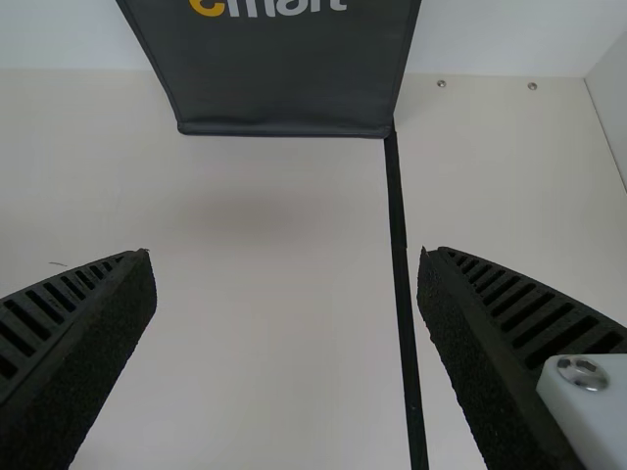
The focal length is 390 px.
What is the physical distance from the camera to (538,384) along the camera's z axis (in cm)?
6.5

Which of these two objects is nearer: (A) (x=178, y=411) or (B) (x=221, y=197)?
(A) (x=178, y=411)

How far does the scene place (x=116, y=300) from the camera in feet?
0.298

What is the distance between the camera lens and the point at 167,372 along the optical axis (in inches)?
15.84

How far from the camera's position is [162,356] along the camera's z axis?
40.9 centimetres

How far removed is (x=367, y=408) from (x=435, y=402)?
0.070 meters

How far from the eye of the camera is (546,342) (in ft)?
0.239

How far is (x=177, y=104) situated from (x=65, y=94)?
0.208 meters

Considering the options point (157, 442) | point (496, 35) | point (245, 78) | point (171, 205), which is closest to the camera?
point (157, 442)

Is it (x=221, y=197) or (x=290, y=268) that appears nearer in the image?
(x=290, y=268)

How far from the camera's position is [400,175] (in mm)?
510

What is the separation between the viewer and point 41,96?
1.842ft

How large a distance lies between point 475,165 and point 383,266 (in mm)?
199

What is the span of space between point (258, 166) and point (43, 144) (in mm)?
301

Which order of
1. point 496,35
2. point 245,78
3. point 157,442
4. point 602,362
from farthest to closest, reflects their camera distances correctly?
point 496,35 > point 245,78 > point 157,442 > point 602,362

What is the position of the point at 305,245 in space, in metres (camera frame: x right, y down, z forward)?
(-0.011, 0.013, 0.466)

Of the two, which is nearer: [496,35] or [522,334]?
[522,334]

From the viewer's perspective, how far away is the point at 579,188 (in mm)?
505

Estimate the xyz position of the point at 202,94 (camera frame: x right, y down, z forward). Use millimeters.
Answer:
(-139, -174, 476)

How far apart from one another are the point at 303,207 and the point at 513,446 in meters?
0.433

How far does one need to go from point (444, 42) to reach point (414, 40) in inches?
1.67

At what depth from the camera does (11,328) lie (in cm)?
7.5

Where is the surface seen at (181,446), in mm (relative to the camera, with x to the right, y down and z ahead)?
(-130, 208, 373)
